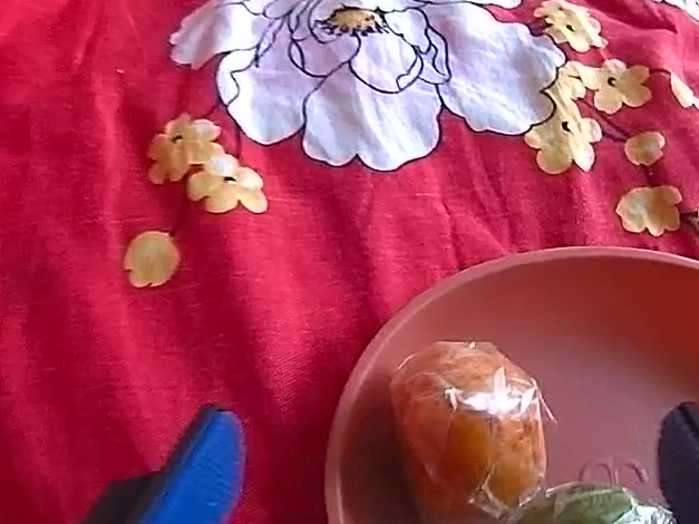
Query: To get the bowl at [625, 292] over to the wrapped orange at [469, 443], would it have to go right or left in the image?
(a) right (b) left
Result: (b)
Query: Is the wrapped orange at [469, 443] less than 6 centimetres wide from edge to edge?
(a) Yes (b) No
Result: (a)
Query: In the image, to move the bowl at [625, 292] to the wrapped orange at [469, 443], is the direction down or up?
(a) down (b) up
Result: (a)
